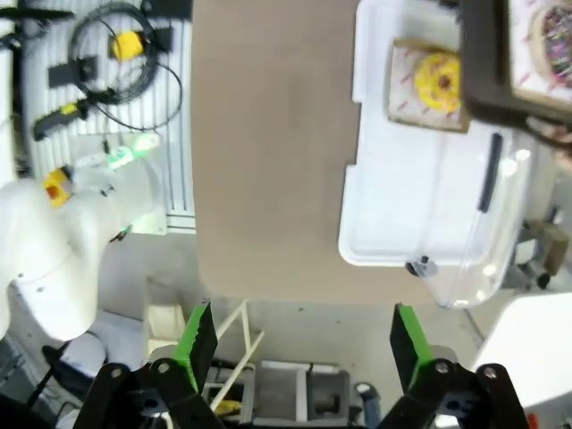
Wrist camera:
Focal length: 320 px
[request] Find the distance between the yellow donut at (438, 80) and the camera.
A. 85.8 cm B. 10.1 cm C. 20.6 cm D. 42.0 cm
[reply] D
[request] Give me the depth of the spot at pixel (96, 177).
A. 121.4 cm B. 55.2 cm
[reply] B
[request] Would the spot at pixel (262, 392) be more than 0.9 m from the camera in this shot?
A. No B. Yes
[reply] B
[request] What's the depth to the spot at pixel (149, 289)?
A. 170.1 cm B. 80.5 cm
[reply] A
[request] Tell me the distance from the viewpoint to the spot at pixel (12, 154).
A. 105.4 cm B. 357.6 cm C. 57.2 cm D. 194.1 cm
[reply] C
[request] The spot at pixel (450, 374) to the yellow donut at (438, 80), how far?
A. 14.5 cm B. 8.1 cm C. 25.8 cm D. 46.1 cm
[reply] D
